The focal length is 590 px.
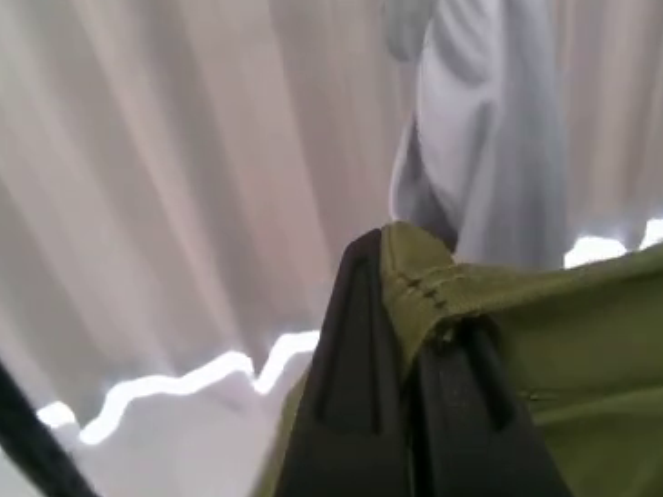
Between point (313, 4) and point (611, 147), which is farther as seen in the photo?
point (611, 147)

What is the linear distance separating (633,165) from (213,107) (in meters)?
1.025

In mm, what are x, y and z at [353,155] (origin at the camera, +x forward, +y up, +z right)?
(1212, 191, 45)

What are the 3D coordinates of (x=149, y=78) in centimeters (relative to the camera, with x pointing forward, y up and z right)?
(101.8, 29.0, -30.9)

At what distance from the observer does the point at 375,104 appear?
3.820 ft

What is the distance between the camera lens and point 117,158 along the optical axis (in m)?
1.080

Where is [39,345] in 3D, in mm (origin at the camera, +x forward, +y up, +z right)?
(1232, -204, -611)

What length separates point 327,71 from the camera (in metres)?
1.101

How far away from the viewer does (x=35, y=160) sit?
1038 millimetres

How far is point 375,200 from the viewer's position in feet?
4.209

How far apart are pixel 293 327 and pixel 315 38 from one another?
67.0 cm

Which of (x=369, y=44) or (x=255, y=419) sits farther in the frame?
(x=255, y=419)

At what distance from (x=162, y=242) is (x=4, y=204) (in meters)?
0.289

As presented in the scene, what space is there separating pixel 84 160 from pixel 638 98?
3.896ft

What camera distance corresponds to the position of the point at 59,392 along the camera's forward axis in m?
1.310

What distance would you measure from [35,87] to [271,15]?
0.408 meters

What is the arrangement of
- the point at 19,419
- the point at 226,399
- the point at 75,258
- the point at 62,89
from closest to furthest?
the point at 19,419 < the point at 62,89 < the point at 75,258 < the point at 226,399

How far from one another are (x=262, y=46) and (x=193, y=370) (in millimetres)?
775

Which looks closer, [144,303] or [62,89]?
[62,89]

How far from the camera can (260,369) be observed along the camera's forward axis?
1409mm

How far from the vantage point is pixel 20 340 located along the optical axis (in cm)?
121.1

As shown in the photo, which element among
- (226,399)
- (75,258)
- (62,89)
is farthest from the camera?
(226,399)

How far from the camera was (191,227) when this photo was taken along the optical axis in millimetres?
1202
